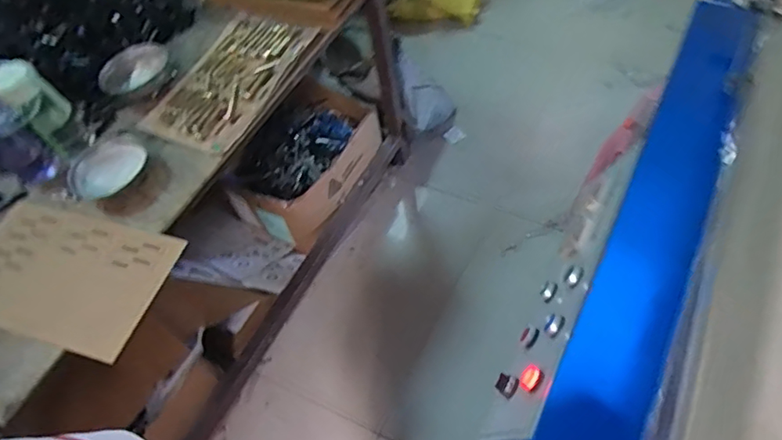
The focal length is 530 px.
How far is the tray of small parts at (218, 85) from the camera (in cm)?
112.3
